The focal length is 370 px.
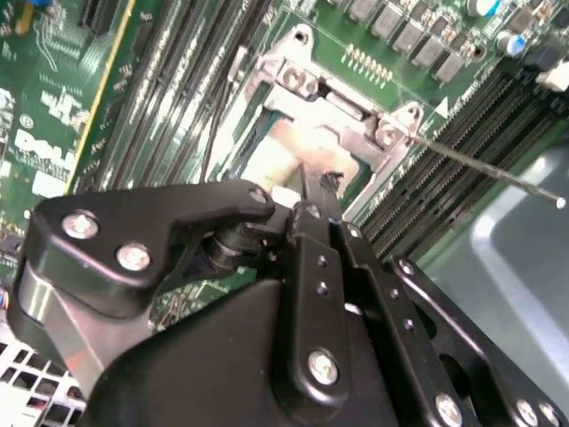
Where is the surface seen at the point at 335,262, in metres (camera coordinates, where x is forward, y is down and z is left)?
(0.096, 0.013, -0.013)

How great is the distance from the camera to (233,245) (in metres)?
0.107

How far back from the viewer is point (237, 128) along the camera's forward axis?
15.7 centimetres

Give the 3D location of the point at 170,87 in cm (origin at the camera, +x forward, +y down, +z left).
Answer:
(14.6, -5.0, 4.5)

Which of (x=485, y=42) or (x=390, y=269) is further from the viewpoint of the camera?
(x=485, y=42)

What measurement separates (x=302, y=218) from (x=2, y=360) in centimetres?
23.6

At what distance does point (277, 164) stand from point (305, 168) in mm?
13

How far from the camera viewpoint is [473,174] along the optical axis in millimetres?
168

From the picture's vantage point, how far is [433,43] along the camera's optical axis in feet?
0.441

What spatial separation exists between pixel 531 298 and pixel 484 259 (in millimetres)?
29

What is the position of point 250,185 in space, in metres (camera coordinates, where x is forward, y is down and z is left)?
(0.114, -0.009, 0.010)

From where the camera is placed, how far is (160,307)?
0.211 metres

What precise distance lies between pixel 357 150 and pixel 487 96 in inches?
2.21

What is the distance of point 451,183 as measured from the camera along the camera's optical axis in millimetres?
171

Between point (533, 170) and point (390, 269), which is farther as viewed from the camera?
point (533, 170)

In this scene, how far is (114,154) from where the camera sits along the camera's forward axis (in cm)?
16.0

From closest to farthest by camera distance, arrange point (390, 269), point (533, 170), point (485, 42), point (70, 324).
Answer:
1. point (70, 324)
2. point (390, 269)
3. point (485, 42)
4. point (533, 170)

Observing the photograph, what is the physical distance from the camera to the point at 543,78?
13.5cm

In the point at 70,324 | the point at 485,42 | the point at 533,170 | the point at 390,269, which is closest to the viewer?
the point at 70,324

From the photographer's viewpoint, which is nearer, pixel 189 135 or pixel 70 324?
pixel 70 324

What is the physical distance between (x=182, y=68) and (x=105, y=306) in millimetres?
106

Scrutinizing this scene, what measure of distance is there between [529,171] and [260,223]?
0.449 feet

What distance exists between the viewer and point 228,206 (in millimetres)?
99
